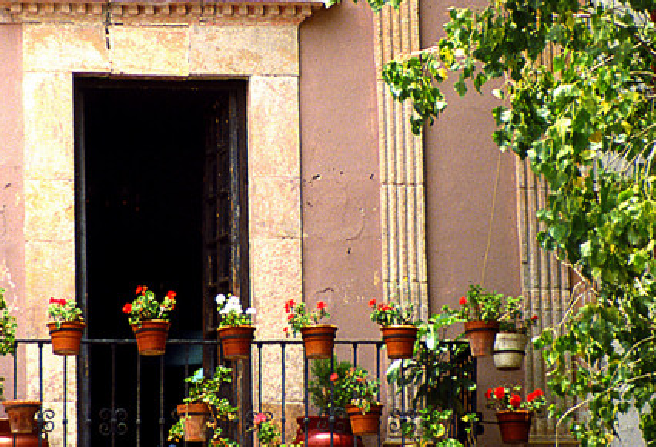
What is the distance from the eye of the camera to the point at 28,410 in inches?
684

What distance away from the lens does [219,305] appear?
18.7 metres

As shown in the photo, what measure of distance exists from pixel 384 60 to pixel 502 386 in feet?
6.58

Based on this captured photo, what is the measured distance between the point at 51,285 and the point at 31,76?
1201mm

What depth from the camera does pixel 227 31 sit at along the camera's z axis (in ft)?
63.3

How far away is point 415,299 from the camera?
1889cm

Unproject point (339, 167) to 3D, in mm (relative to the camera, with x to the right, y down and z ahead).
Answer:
(65, -314, 19220)

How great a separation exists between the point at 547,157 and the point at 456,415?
494 cm

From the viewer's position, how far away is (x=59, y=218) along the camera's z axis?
18554 millimetres

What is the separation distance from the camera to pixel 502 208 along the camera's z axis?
19348mm

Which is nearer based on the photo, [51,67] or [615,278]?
[615,278]

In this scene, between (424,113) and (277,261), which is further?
(277,261)

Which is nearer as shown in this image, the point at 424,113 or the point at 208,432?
the point at 424,113

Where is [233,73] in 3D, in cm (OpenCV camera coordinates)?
(-53, -84, 1920)

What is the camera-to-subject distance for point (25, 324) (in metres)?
18.3

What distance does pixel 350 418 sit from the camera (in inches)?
702

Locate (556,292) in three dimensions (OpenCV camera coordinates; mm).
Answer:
(1264, 379, 19024)

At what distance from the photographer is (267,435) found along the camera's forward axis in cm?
1722

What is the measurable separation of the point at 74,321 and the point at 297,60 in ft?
9.03

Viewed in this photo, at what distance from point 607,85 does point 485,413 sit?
5.82 meters

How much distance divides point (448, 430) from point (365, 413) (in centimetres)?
69
